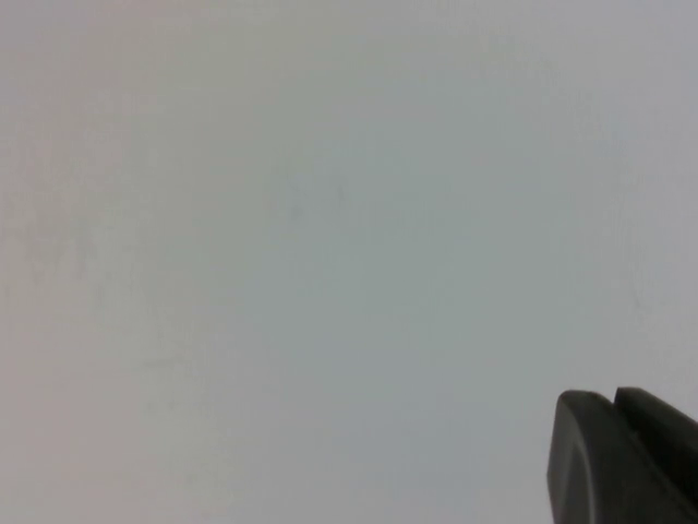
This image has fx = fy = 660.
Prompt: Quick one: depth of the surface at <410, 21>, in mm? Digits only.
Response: 460

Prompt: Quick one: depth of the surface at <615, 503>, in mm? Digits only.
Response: 81

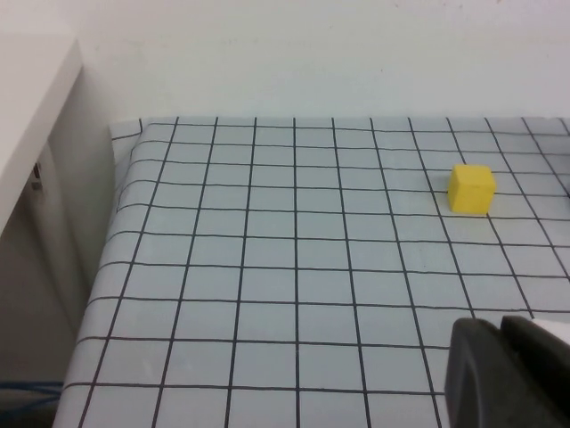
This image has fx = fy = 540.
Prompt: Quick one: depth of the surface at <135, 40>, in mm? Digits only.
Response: 664

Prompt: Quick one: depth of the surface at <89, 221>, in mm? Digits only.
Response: 841

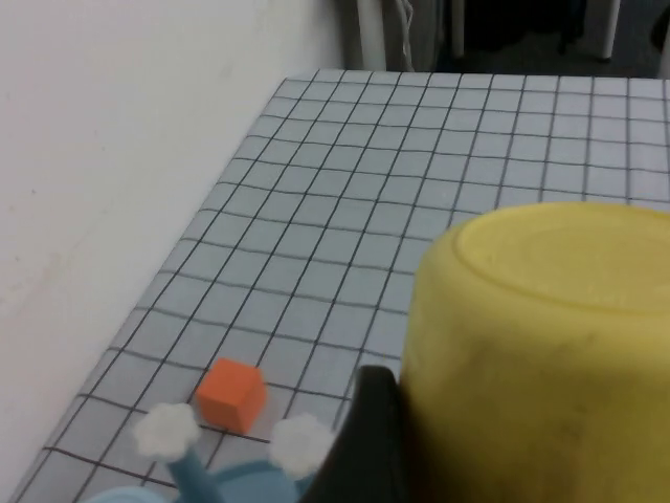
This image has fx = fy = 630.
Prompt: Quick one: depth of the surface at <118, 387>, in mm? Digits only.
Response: 632

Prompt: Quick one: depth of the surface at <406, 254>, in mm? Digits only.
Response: 710

